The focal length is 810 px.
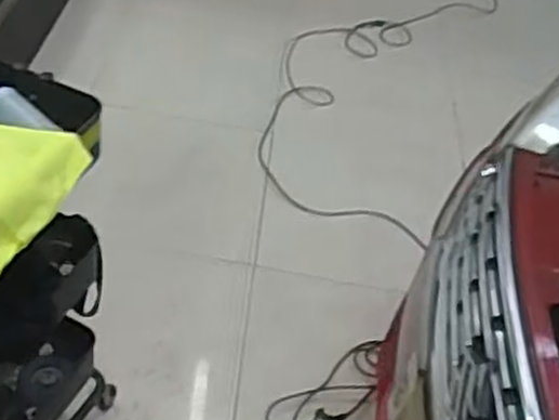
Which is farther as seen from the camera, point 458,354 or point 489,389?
point 458,354

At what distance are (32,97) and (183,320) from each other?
850 millimetres

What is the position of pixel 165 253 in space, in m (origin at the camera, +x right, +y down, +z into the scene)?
(-0.301, 0.116, 2.118)

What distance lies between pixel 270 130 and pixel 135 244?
2.284 ft

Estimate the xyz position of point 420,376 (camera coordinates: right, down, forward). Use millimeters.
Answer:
(203, 243, 1220)

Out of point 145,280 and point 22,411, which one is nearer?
point 22,411

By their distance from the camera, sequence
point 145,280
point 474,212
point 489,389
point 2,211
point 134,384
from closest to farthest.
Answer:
point 489,389, point 2,211, point 474,212, point 134,384, point 145,280

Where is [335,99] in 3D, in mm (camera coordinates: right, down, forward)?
(189, -381, 2820)

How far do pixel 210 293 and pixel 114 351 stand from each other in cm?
30.6

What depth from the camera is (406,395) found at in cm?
125.8

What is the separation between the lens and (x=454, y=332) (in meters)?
1.094

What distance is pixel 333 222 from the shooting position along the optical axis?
239.2cm

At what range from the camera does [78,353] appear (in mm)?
1596

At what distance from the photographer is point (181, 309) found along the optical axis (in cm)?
197.8

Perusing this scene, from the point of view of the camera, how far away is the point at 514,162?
1.200 metres

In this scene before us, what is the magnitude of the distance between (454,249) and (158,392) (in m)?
0.843

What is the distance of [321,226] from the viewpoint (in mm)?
2411

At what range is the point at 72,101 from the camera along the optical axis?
4.090 feet

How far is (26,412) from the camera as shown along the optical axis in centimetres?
149.7

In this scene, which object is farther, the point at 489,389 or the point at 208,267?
the point at 208,267

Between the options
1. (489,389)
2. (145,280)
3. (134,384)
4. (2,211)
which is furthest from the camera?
(145,280)

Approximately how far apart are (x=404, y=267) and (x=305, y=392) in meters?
0.609

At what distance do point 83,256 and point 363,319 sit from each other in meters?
0.854
